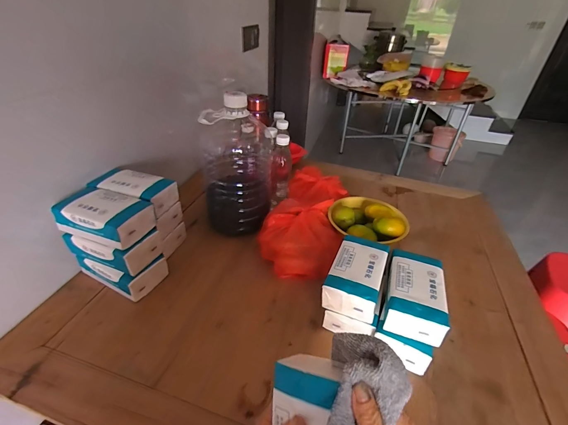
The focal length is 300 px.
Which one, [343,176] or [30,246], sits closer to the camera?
[30,246]

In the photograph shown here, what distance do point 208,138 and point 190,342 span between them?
1.490ft

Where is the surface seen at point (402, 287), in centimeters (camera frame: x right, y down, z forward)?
(19.6, 12.5, 49.3)

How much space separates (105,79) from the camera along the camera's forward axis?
0.665 meters

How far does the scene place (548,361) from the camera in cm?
52.6

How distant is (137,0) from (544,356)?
1183 millimetres

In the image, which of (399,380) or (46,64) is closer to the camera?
(399,380)

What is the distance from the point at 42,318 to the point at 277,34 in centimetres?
228.2

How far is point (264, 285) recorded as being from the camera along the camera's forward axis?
2.070 feet

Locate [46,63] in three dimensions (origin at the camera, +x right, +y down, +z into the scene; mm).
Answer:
(-403, -253, 505)

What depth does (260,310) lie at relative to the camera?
585mm

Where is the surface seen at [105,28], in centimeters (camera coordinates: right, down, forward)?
(-39.2, -40.6, 65.4)

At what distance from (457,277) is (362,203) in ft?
0.904

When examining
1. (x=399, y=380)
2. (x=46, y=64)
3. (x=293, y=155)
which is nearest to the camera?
(x=399, y=380)

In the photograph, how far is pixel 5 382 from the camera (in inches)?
18.08

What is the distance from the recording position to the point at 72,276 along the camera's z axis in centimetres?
63.7

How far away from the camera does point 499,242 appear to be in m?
0.784

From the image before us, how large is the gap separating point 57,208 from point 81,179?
0.525ft

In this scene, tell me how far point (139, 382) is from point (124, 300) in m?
0.179

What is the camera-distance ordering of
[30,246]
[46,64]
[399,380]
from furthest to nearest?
[30,246]
[46,64]
[399,380]

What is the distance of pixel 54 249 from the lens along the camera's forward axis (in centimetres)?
59.3

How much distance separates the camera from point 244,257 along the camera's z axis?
2.270 ft

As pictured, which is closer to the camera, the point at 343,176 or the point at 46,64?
the point at 46,64
